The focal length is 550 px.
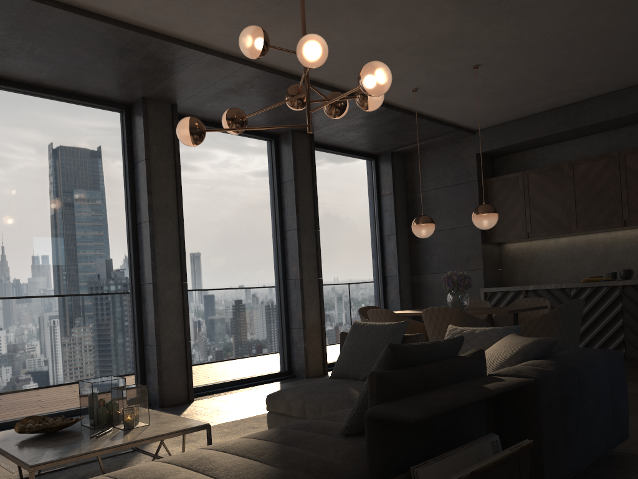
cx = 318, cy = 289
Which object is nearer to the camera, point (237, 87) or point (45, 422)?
point (45, 422)

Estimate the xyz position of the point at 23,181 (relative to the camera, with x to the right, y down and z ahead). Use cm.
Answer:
(-259, -95, 483)

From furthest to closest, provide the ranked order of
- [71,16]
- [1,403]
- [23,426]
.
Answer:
[1,403] > [71,16] > [23,426]

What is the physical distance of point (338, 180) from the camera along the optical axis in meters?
7.60

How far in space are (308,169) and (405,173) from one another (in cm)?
197

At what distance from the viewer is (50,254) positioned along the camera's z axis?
4.95 m

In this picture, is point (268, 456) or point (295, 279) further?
point (295, 279)

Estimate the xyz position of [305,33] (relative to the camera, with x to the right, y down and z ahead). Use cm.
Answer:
(-9, -168, 360)

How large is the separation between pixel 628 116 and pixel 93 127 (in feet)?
18.6

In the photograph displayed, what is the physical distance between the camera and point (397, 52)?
4788 millimetres

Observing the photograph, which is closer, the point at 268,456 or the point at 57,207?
the point at 268,456

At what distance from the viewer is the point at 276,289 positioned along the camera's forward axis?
6750 mm

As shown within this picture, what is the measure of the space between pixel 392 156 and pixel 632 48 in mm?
3497

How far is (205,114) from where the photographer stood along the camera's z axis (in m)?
5.93

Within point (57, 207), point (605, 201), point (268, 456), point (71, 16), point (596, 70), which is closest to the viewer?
point (268, 456)

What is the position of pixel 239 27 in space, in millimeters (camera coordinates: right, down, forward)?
(-603, -1992, 4174)

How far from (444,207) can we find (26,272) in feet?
17.4

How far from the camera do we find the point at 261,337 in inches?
258

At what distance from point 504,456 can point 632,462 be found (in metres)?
1.37

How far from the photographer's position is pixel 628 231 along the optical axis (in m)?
6.50

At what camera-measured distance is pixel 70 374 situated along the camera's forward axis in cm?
502

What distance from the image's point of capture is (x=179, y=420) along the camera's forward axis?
317 cm

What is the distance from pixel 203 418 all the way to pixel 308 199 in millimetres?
3205
